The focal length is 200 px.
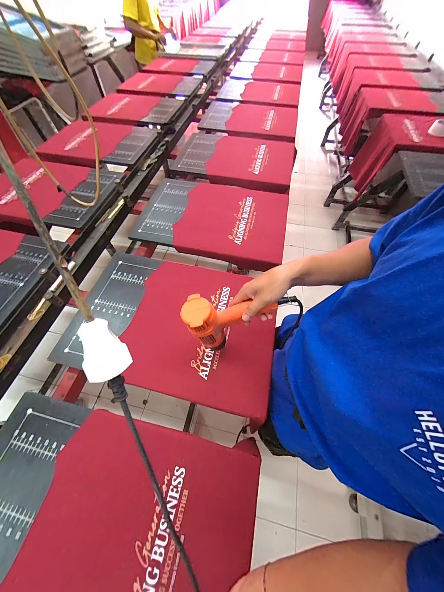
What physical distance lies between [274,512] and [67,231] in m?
1.706

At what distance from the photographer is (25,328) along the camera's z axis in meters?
0.607

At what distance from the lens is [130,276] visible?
69.6 centimetres

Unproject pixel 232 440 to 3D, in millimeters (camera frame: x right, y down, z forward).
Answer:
(59, 836, 1203)

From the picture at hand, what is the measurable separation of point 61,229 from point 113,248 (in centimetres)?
102.7

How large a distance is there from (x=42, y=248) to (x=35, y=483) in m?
0.732

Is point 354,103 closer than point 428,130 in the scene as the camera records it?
No

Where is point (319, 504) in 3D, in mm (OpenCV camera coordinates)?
(488, 1054, 1066)

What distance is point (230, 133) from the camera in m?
1.261

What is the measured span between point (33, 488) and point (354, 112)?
3.055m

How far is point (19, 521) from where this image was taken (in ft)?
1.338

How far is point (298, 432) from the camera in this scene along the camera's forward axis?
16.84 inches

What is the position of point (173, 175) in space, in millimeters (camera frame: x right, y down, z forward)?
(-249, -612, 1010)

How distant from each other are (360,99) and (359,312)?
2550 millimetres

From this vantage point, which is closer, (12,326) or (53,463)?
(53,463)

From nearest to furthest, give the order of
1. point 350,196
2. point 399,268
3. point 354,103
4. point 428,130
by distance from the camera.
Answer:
point 399,268 < point 428,130 < point 354,103 < point 350,196

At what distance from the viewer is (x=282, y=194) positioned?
96.5 centimetres

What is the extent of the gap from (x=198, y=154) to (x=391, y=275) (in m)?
1.205

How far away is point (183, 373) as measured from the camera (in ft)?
1.780

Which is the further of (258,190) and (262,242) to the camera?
(258,190)

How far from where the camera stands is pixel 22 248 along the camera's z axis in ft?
2.524

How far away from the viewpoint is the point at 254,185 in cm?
99.5

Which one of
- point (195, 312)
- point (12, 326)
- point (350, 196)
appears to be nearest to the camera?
point (195, 312)
